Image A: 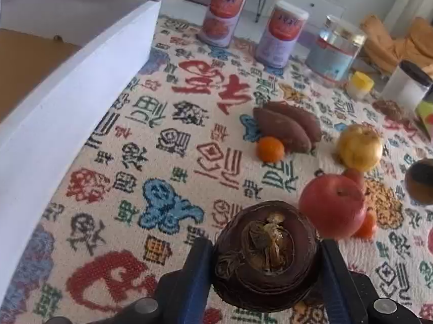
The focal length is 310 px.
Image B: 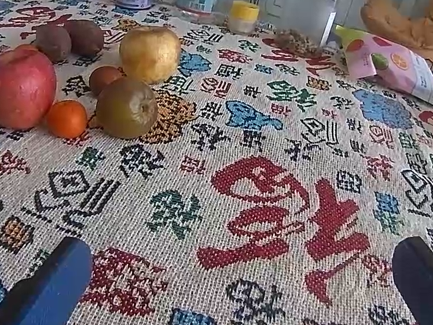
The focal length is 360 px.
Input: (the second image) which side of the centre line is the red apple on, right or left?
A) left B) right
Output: A) left
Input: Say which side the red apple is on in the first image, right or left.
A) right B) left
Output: A) right
